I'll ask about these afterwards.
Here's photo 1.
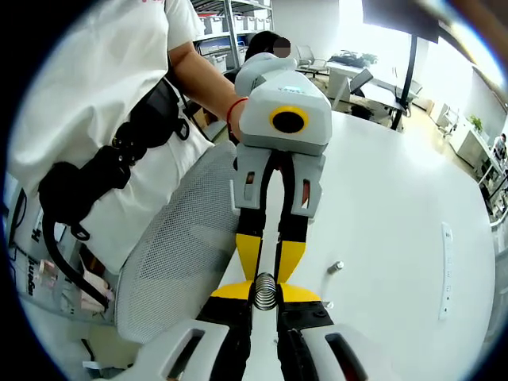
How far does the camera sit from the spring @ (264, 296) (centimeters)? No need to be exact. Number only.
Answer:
10
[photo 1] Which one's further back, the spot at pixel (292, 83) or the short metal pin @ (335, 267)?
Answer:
short metal pin @ (335, 267)
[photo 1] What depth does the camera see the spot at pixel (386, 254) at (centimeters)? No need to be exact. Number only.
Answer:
29
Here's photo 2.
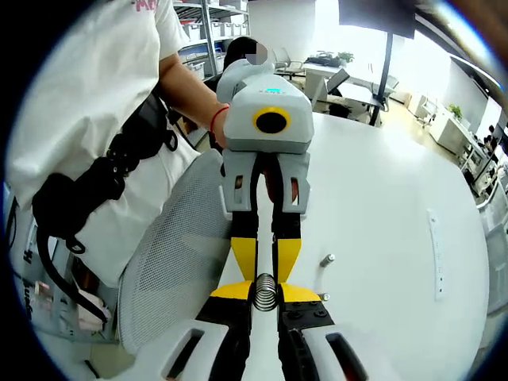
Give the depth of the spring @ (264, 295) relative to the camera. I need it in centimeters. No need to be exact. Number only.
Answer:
10
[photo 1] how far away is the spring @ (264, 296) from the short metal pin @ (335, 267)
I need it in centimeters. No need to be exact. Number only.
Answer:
21
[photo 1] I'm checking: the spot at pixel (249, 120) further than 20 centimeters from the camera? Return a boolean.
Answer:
False
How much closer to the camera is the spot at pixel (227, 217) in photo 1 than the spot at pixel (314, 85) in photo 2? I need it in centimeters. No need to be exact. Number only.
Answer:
150
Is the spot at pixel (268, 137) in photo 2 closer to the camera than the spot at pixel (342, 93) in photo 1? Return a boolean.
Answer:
True
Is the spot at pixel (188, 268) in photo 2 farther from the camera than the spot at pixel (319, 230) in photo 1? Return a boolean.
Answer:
False
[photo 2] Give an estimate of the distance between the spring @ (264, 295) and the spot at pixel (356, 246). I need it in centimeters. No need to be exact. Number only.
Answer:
31
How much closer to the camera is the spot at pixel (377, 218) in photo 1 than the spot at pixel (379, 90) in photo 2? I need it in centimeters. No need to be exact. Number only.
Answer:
25
